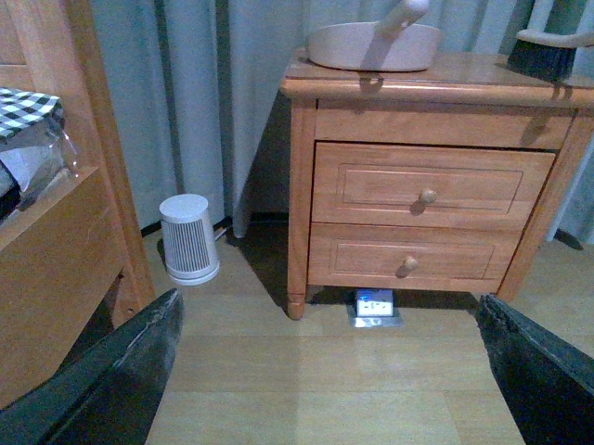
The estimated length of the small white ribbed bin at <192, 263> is 9 inches.
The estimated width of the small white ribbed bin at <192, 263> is 4 inches.
